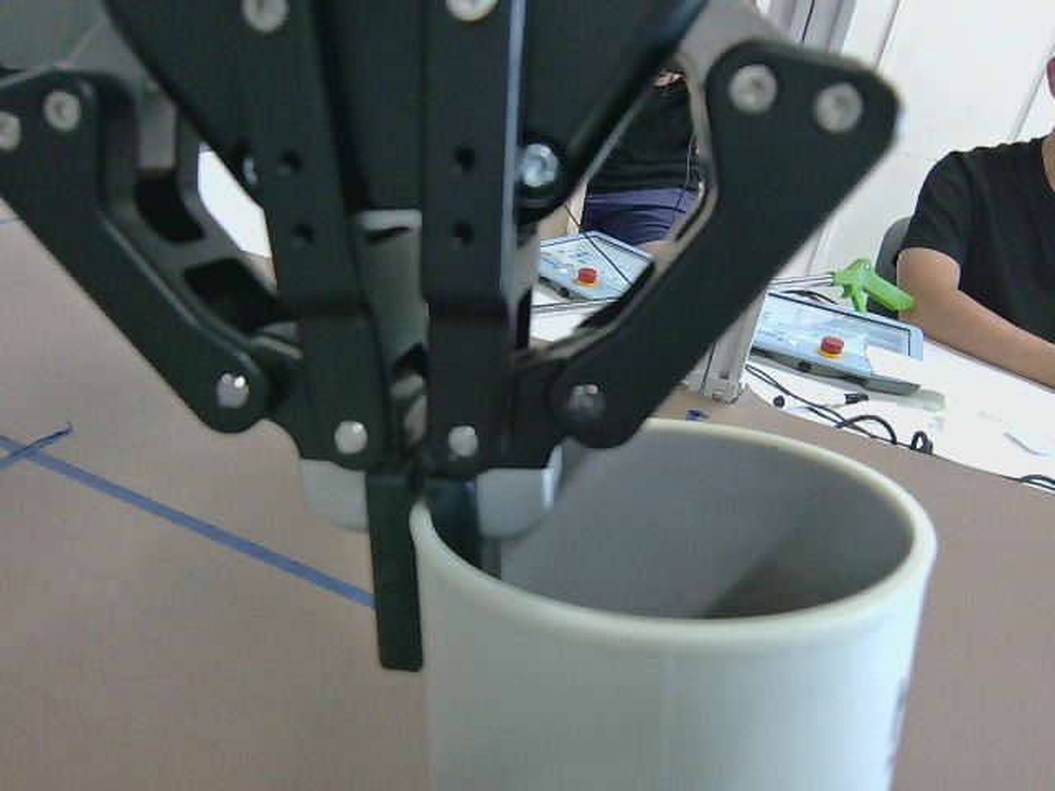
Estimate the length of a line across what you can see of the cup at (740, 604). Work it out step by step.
Actual size: about 7.8 cm
Endpoints: (424, 604), (922, 604)
Apparent size = 922 - 424 = 498 px
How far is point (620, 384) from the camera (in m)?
0.117
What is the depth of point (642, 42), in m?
0.098
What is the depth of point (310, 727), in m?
0.365
